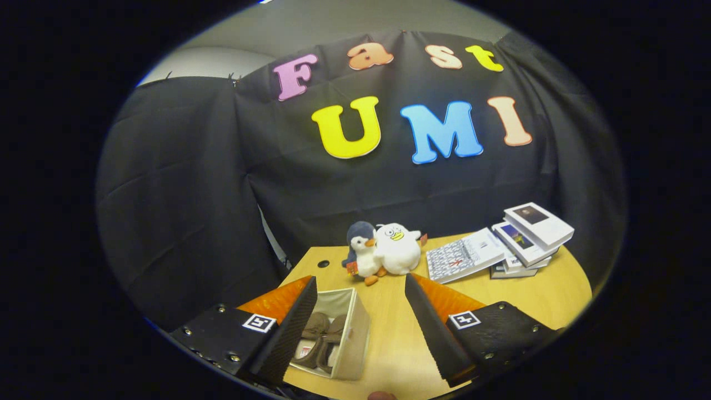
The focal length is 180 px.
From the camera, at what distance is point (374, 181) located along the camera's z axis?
2.748ft

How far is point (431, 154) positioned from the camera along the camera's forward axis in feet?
2.43

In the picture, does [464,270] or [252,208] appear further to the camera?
[252,208]

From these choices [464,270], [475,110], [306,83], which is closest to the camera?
[464,270]

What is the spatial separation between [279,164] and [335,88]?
543mm

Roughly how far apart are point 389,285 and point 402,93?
91.0 cm

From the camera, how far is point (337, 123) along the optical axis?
777 millimetres

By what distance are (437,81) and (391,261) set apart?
36.25 inches

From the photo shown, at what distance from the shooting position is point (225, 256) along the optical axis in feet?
2.33

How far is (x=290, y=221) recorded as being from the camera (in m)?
1.00

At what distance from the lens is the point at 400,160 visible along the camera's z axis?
2.562 ft

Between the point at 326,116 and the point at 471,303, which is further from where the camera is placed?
the point at 326,116

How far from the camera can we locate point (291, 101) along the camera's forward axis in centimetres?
76.9

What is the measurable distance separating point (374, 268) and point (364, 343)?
295mm

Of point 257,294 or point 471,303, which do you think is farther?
point 257,294

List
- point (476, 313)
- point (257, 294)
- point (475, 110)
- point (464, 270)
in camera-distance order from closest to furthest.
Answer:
point (476, 313) → point (464, 270) → point (475, 110) → point (257, 294)

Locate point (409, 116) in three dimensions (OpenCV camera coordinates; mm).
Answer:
(216, -461, 701)

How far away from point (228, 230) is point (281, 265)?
461mm

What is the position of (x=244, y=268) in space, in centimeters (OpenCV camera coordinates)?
(-63.9, 38.9, 80.4)

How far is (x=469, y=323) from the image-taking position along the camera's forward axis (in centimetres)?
6.1

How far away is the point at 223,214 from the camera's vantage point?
740 mm

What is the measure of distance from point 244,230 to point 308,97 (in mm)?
889

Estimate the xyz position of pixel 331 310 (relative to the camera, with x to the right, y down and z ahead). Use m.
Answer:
(-0.076, 0.309, 0.398)
